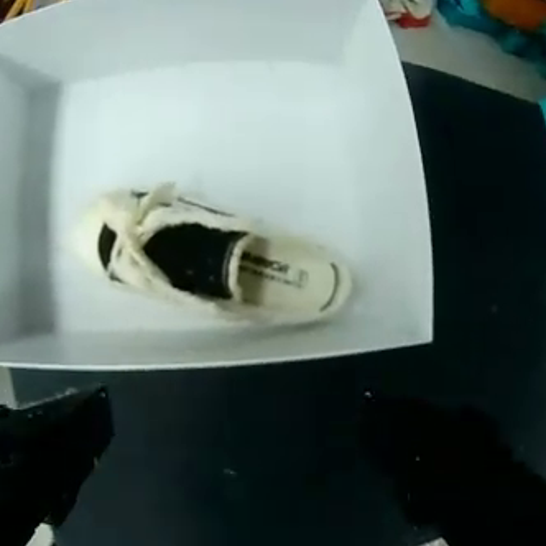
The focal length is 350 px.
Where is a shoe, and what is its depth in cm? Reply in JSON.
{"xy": [170, 247], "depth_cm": 27.5}
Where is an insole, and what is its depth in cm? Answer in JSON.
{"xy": [283, 275], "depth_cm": 32.1}
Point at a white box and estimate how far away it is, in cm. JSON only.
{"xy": [250, 91], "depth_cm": 33.8}
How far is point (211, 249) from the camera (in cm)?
26.8
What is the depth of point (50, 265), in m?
0.340
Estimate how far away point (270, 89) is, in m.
0.338
